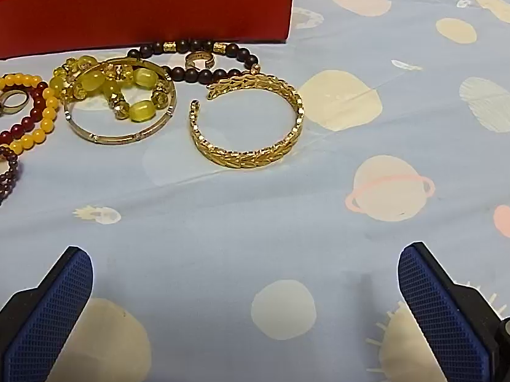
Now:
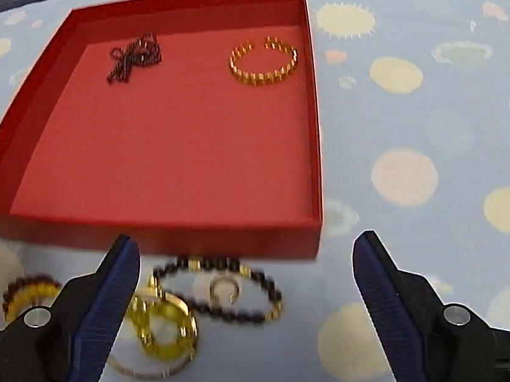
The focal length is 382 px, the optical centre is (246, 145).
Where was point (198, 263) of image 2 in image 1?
[173, 44]
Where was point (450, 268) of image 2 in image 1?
[415, 56]
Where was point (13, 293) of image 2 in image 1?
out of view
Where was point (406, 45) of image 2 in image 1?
out of view
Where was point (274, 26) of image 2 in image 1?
out of view
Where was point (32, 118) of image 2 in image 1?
out of view
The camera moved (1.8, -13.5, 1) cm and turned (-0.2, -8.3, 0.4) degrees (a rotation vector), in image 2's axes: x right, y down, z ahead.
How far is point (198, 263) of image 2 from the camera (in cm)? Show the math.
Same point in image 1: (173, 44)
Lens distortion: small
Without the rotation = (173, 44) rotated by (0.2, 8.3, -0.4) degrees = (228, 45)
Parallax in y = 45 - 263 = -218 px
Pixels from centre = 45 - 145 = -100 px
Depth = (focal length × move down - pixels from centre × move ahead) / parallax = (382 × (-13.5) - (-100) × 1) / (-218) = (-5157 - (-100)) / (-218) = -5057 / (-218) = 23.2 cm
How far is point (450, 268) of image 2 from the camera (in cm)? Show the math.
Same point in image 1: (415, 56)
Lens distortion: too large to triangulate
Depth by eye ≈ 20.0 cm
